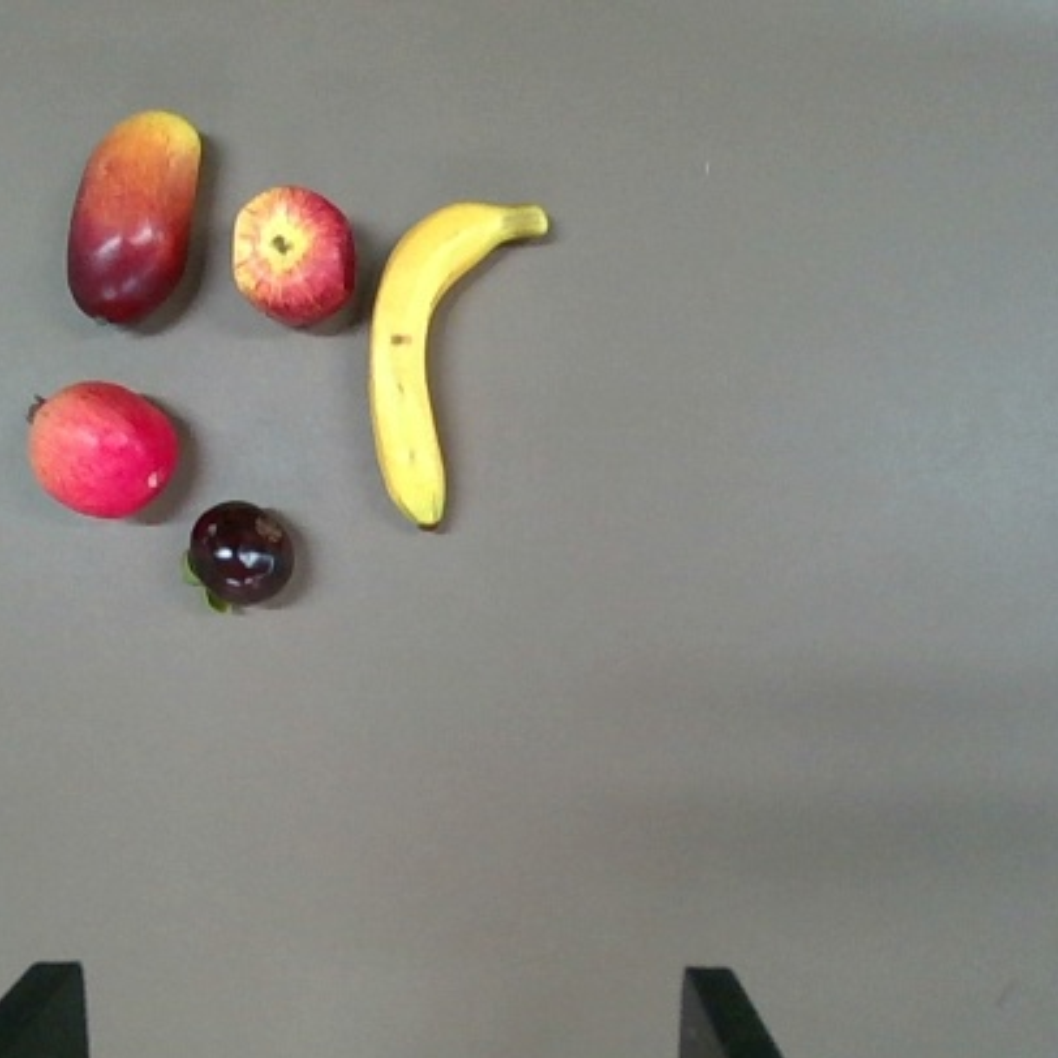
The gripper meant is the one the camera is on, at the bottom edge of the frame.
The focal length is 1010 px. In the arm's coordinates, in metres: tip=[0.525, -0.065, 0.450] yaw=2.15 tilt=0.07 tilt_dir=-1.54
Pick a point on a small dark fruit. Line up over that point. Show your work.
Small dark fruit: at (238, 558)
Where the gripper would land: (478, 701)
Offset right in the picture: about -0.133 m
Offset up in the picture: about 0.087 m
Picture right, in the arm's axes = (cos(yaw), sin(yaw)) = (cos(2.15), sin(2.15)) = (-0.547, 0.837)
Picture up, in the arm's axes = (-sin(yaw), cos(yaw)) = (-0.837, -0.547)
Move = offset right * picture right + offset up * picture up = -0.133 * (-0.547, 0.837) + 0.087 * (-0.837, -0.547) = (0.000, -0.159) m
New position = tip + move = (0.525, -0.065) + (0.000, -0.159) = (0.525, -0.224) m
Length of the move = sqrt(0.000^2 + (-0.159)^2) = 0.159 m
Lined up before the move (within 0.02 m)? 0.159 >= 0.02, so no
